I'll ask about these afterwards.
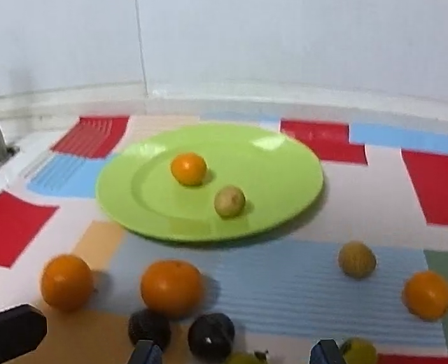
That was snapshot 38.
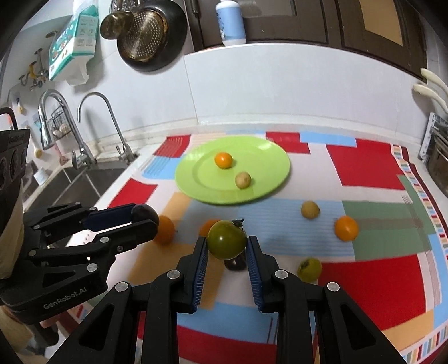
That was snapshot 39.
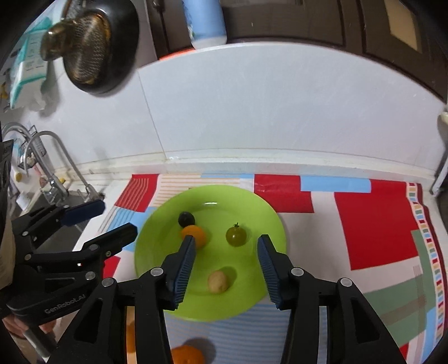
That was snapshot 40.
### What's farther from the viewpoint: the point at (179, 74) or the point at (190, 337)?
The point at (179, 74)

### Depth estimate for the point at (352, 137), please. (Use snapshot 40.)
9.3 inches

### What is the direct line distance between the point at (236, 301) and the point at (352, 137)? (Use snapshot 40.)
12.4 inches

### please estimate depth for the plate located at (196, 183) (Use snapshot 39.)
12.3 inches

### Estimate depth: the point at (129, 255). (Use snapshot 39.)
8.6 inches

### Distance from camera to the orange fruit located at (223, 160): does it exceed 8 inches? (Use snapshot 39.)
Yes

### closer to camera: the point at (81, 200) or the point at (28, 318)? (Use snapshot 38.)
The point at (28, 318)

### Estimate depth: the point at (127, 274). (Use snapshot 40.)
8.5 inches

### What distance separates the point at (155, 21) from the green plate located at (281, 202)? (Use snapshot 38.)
11.9 inches

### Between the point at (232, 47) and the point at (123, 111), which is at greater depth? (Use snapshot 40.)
The point at (123, 111)

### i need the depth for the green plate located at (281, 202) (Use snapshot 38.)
13.3 inches

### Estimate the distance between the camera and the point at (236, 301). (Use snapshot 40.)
6.5 inches

